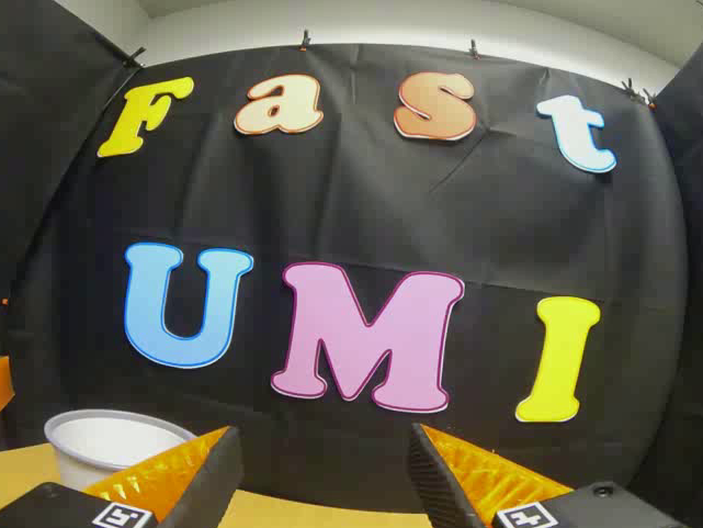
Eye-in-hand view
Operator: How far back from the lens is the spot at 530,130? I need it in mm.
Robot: 785 millimeters
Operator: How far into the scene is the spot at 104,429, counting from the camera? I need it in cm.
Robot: 37.4 centimeters
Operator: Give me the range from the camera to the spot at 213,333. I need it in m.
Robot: 0.669 meters
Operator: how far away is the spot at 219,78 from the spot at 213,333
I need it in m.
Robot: 0.863 meters
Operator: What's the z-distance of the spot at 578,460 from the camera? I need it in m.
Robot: 0.538 meters
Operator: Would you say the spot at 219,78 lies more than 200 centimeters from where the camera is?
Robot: no
